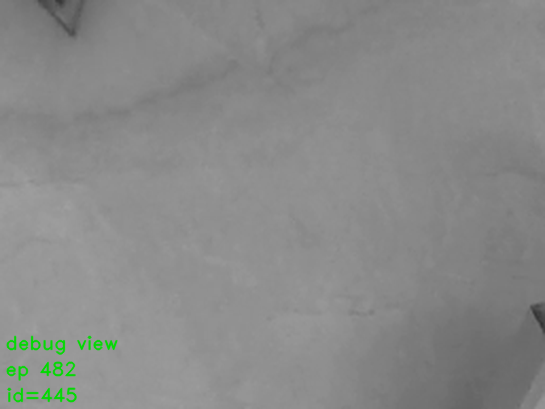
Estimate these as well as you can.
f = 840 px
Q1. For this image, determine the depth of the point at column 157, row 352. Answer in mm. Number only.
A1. 225

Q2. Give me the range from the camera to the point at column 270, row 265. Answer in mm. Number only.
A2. 233

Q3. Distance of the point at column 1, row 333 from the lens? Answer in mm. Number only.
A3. 218

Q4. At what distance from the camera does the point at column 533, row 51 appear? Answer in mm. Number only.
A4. 255

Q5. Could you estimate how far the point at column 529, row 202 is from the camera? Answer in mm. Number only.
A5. 251

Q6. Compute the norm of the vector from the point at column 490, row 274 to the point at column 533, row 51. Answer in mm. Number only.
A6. 69

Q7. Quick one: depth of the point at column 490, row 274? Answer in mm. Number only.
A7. 247

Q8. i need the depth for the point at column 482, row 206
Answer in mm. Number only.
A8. 248

